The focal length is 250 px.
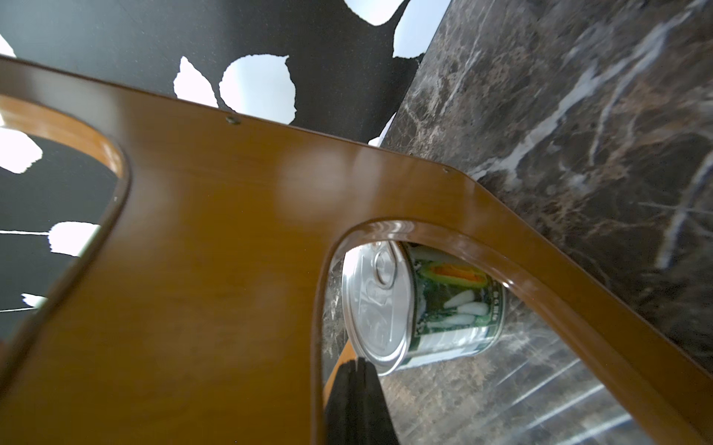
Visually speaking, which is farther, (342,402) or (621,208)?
(621,208)

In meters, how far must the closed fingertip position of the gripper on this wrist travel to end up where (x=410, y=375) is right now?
0.154

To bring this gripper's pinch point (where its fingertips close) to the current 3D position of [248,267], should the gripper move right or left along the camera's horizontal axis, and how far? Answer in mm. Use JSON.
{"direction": "left", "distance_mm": 31}

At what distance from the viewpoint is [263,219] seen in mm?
83

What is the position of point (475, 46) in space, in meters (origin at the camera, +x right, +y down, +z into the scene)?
(0.089, -0.123, 0.181)

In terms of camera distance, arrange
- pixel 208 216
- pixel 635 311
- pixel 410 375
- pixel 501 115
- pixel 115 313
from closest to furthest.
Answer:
1. pixel 115 313
2. pixel 208 216
3. pixel 635 311
4. pixel 501 115
5. pixel 410 375

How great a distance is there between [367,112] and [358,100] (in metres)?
0.020

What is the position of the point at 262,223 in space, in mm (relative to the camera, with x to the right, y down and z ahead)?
(-30, -1, 82)

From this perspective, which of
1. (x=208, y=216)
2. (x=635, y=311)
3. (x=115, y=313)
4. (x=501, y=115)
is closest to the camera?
(x=115, y=313)

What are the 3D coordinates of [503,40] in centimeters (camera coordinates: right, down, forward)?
(9.7, -11.3, 16.1)

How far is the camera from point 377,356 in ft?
0.456

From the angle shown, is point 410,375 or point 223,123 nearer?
point 223,123

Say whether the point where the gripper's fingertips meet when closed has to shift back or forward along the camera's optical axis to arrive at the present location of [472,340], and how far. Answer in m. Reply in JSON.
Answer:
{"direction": "forward", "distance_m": 0.047}

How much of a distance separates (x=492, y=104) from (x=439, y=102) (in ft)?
0.178

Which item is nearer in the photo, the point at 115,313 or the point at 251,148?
the point at 115,313

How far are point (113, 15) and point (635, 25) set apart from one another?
333 millimetres

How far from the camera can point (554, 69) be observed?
0.132m

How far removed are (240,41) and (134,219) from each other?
22.9cm

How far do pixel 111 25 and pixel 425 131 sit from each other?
0.896 feet

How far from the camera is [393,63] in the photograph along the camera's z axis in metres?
0.270

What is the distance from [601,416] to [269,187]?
0.165 metres

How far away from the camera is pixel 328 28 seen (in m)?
0.236

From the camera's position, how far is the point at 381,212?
10.3cm

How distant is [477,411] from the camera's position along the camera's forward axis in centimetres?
16.1

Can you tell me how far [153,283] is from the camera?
2.40 inches

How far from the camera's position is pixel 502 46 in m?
0.161

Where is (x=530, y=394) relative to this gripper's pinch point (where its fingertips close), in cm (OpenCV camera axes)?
(9.4, 3.2, 3.8)
